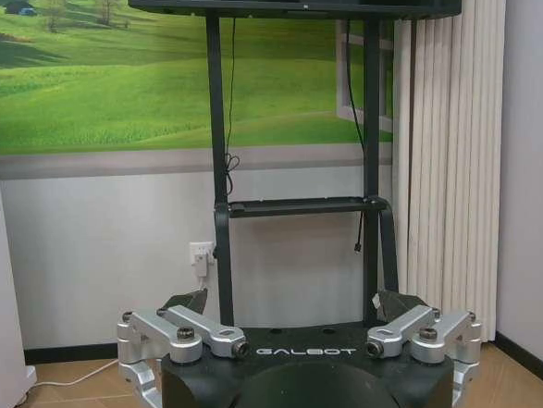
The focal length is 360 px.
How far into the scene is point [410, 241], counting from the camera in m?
I'd estimate 1.28 m.
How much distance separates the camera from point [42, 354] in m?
The camera is 1.35 m from point [42, 354].
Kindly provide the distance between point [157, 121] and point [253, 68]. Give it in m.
Looks like 0.39 m.
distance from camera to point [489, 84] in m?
It's 1.23 m away.
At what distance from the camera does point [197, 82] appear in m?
1.29 m.
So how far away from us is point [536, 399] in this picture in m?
Estimated at 1.08 m.
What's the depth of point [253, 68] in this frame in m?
Looks like 1.30 m.
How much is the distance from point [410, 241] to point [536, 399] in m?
That's roughly 0.60 m.
